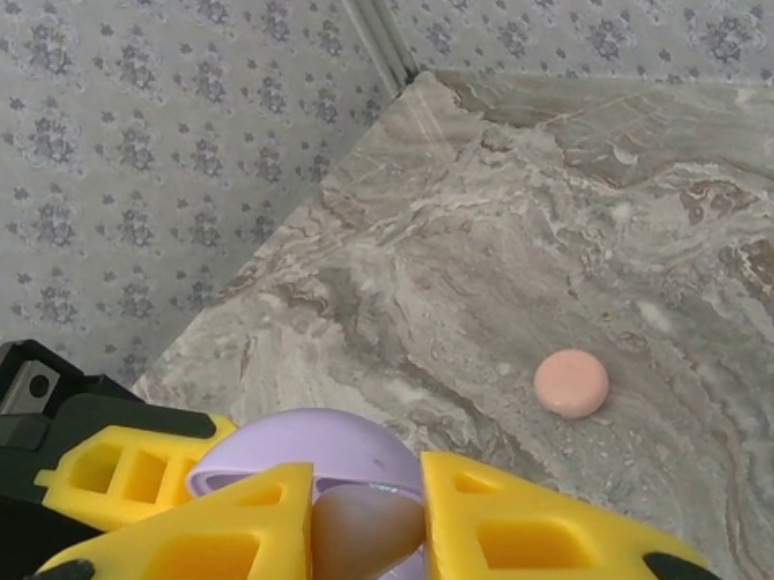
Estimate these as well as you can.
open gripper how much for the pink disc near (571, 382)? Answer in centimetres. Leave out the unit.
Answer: 5.0
